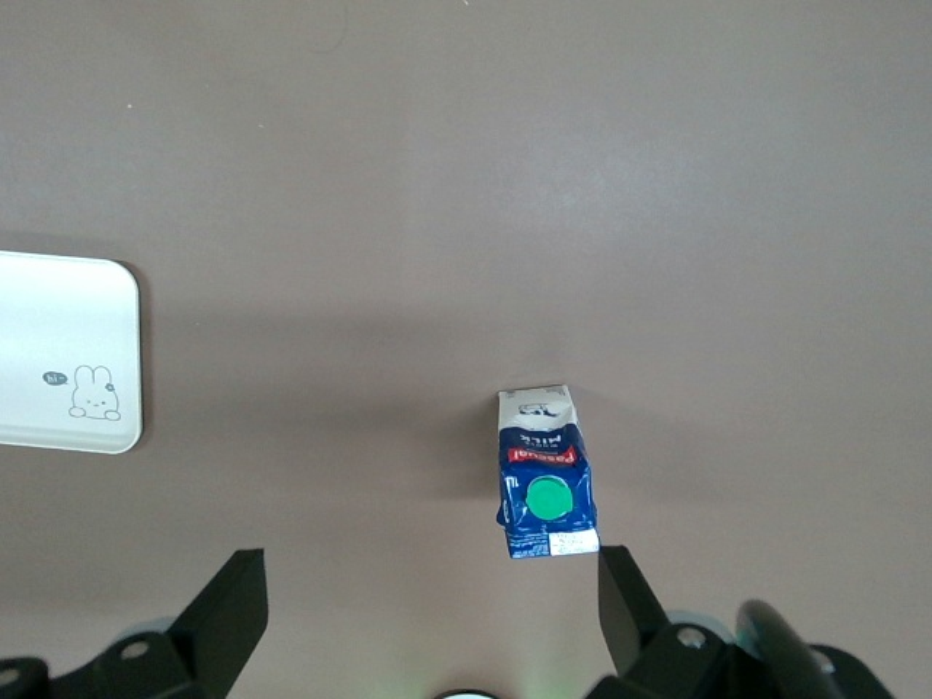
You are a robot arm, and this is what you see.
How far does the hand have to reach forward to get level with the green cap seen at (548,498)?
25.3 centimetres along the approach axis.
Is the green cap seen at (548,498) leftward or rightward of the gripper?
Right, I think.
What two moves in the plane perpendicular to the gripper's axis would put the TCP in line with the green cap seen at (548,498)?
It's 7.2 centimetres to the right and 8.1 centimetres down in the gripper's frame.
